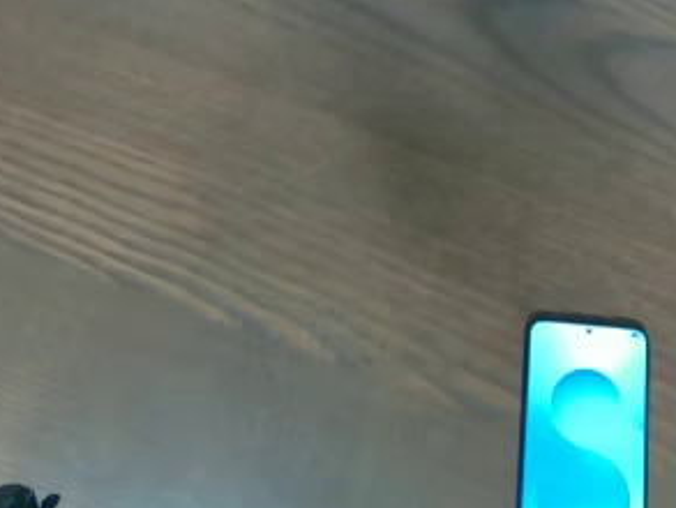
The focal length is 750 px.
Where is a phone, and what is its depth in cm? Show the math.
Location: (587, 354)
Edges: (519, 455), (643, 461)
Size in pixels = √((643 - 519)² + (461 - 455)²) = 124 px
Real size ≈ 7.3 cm
Distance from the camera = focal length × real size / size in pixels = 750 × 7.3 / 124 = 44.2 cm
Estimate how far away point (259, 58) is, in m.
0.47
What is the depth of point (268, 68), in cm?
47.4
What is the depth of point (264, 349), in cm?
43.5
